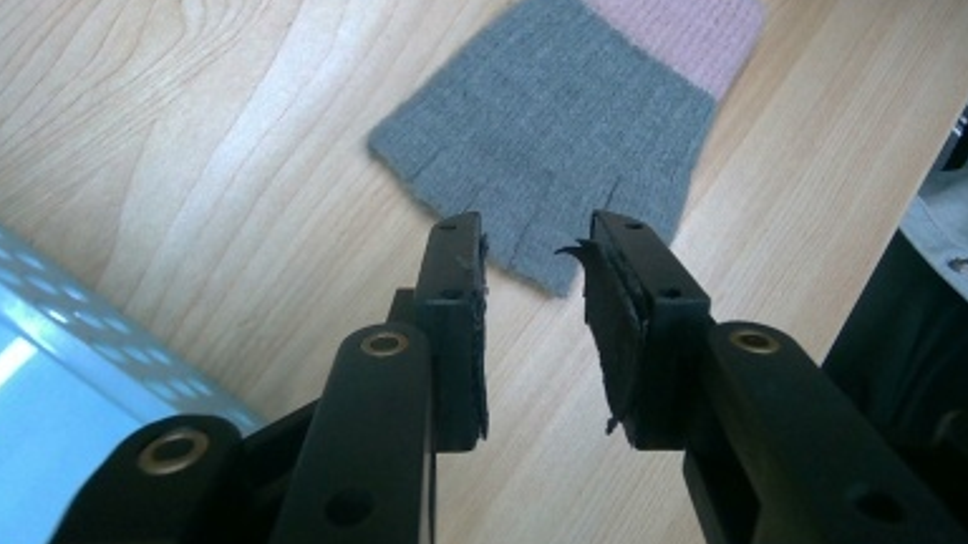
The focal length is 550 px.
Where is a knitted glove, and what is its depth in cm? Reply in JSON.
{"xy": [548, 132], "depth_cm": 20.5}
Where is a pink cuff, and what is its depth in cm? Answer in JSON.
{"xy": [681, 13], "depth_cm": 21.6}
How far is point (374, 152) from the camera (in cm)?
20.1
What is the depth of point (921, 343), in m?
0.240
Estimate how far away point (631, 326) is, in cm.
8.4
